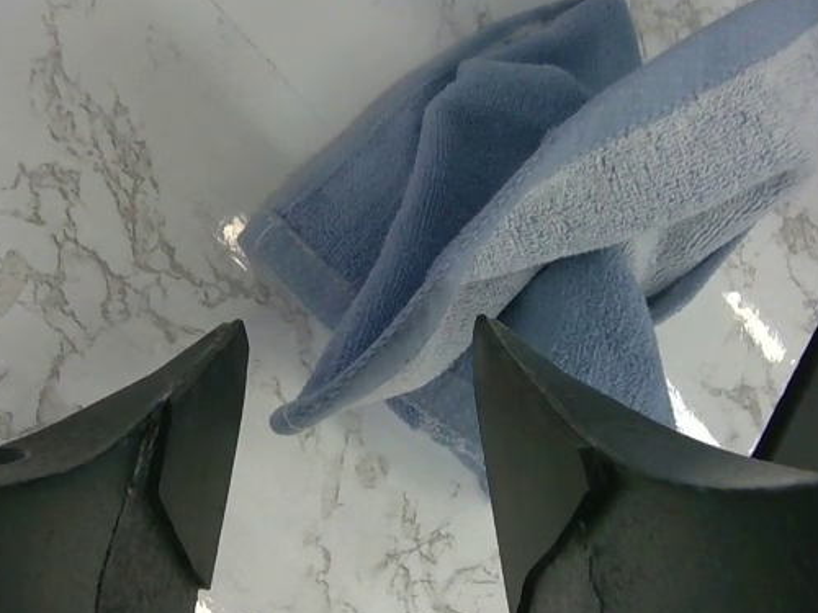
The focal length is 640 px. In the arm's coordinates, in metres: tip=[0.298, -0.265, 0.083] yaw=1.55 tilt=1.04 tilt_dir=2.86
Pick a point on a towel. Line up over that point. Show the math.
Towel: pixel (545, 182)
Where the gripper would land: (272, 333)
Error right in the image: about 0.053 m
Error up in the image: about 0.040 m
Image right, in the arm's axes = (cos(yaw), sin(yaw)) = (cos(1.55), sin(1.55)) = (0.021, 1.000)
Image up, in the arm's axes = (-sin(yaw), cos(yaw)) = (-1.000, 0.021)
Move = error right * image right + error up * image up = 0.053 * (0.021, 1.000) + 0.040 * (-1.000, 0.021) = (-0.039, 0.054) m
Goal = tip + move = (0.298, -0.265) + (-0.039, 0.054) = (0.259, -0.211) m
Distance to move = sqrt((-0.039)^2 + 0.054^2) = 0.067 m
Lined up to begin with (within 0.02 m)? 0.067 >= 0.02, so no
